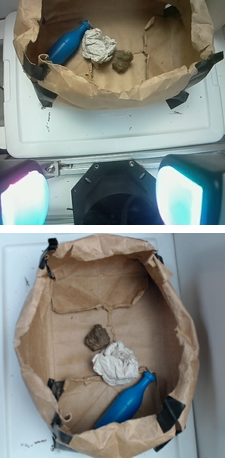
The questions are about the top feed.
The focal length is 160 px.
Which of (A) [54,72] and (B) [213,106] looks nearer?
(A) [54,72]

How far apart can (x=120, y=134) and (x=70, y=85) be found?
0.15 meters

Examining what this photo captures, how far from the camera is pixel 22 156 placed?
273 mm

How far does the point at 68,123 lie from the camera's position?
27.9 cm

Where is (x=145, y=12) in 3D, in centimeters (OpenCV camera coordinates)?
(6.6, -19.7, 30.3)

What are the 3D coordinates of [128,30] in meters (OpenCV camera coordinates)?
(0.033, -0.162, 0.305)

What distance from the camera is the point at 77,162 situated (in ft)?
0.91

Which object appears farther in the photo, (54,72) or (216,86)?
(216,86)

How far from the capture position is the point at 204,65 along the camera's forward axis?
0.18 m

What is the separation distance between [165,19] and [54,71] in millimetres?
259

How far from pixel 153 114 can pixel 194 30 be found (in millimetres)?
145

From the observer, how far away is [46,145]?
274 mm

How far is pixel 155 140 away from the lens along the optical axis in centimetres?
28.9

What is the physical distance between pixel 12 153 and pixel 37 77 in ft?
0.62

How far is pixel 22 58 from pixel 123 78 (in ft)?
0.59

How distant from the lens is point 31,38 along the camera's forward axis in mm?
170

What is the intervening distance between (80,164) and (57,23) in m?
0.28

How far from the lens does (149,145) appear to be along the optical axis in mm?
288

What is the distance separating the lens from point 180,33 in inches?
11.55

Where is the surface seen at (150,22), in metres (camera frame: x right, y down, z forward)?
(0.073, -0.171, 0.296)
